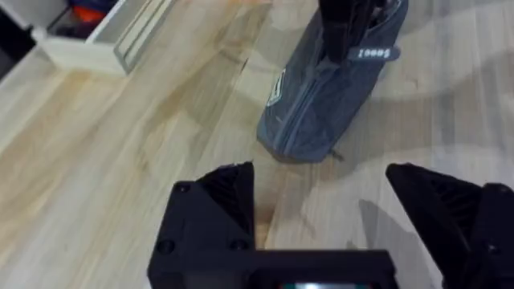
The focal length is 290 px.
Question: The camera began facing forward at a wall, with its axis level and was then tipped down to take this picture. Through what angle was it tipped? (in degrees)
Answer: 58°.

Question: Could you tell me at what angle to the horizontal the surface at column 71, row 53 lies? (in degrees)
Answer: 86°.

